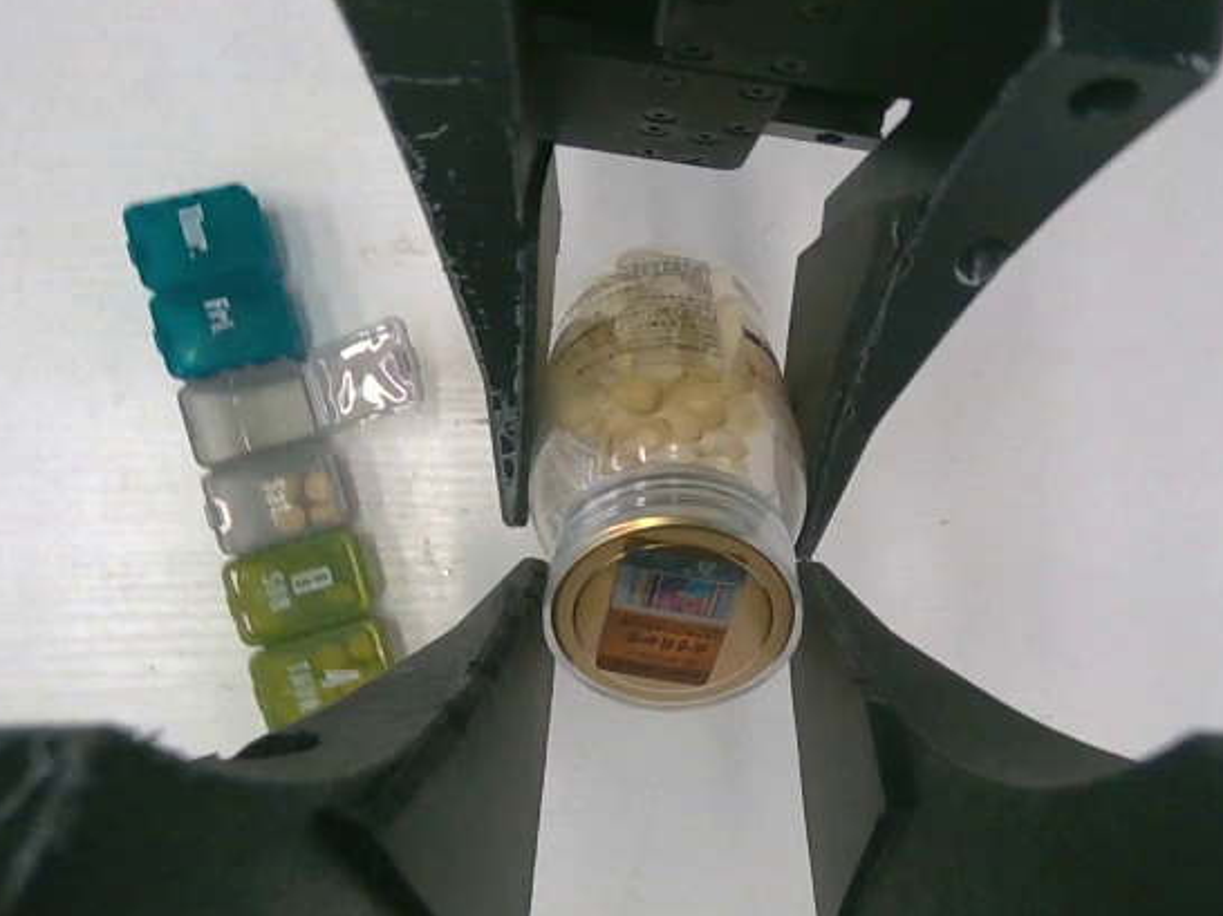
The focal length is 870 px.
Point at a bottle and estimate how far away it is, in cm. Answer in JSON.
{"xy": [668, 473], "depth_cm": 13.3}
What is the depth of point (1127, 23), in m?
0.09
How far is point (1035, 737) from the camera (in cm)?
7.7
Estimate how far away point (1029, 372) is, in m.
0.35
